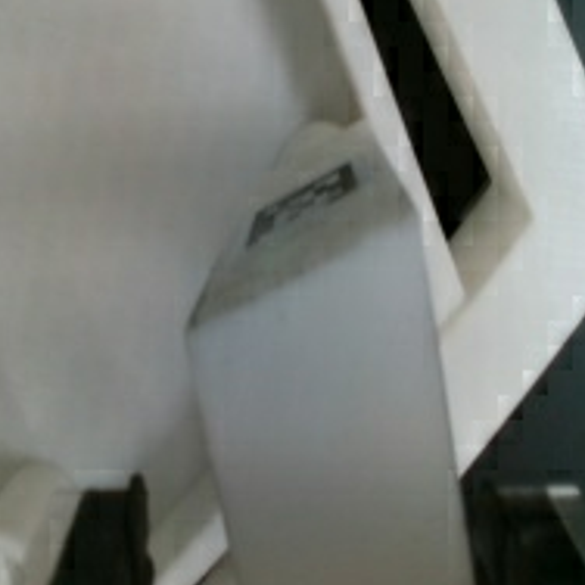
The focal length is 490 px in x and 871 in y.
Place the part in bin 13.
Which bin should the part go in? Bin 13
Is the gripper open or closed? It looks open
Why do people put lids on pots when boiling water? A lid traps heat, so the water boils sooner.
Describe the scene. A close, blurry view shows a long white block-like part with a patterned tag on its angled end. Behind it are a plain pale surface and a white piece with a dark slot. Dark shapes, probably gripper fingers, show at the bottom left and bottom right.
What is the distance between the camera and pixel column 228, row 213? ~0.147 meters
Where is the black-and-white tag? On the end of the white block-like part
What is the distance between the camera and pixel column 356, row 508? ~0.078 meters
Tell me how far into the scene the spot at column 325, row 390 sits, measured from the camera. ~0.074 meters
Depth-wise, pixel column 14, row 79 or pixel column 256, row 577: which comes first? Pixel column 256, row 577
